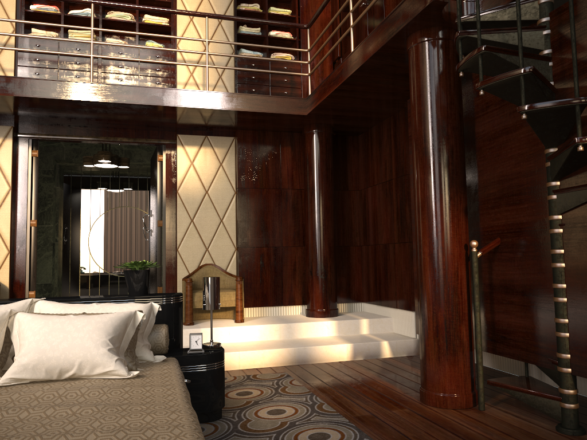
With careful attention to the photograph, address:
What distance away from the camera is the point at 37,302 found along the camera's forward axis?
2.56 meters

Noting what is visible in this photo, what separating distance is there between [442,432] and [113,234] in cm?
535

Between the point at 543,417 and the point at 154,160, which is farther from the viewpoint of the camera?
the point at 154,160

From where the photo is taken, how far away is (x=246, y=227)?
520 centimetres

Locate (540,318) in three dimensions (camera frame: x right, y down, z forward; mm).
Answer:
(1267, 505, 2610)

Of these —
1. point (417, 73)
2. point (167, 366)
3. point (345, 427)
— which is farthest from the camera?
point (417, 73)

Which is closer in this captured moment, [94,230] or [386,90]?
[386,90]

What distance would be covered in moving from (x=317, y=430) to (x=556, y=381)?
3.95ft

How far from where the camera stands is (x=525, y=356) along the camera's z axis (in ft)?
8.88

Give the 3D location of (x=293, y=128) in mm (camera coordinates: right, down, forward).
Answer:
(3, -949, 5243)

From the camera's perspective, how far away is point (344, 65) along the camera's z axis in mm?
3899

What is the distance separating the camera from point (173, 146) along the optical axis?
5.28m

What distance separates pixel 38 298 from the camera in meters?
2.57

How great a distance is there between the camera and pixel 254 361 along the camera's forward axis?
4.00m

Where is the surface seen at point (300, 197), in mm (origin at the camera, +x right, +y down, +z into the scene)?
(76, -234, 5389)

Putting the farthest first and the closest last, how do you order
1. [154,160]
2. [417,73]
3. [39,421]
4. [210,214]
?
[154,160] > [210,214] > [417,73] > [39,421]

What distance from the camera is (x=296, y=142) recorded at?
5422 mm

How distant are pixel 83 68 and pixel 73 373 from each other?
386 centimetres

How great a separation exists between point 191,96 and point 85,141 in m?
1.32

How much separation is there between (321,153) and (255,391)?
2.58 metres

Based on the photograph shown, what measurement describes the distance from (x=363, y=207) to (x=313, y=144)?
911 millimetres

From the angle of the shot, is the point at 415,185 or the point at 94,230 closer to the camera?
the point at 415,185

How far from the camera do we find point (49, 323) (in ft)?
6.83
